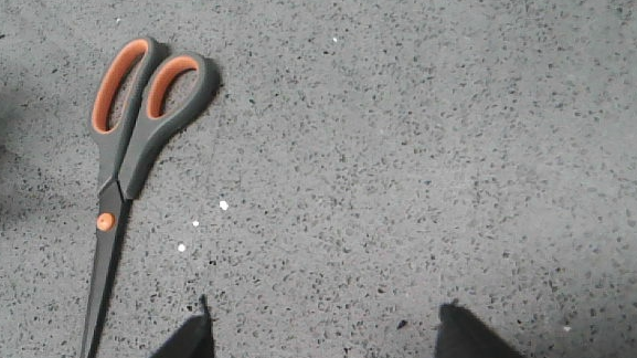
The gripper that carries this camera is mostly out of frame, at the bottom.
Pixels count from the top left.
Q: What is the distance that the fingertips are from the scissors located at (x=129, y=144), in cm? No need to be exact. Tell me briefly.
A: Close to 23 cm.
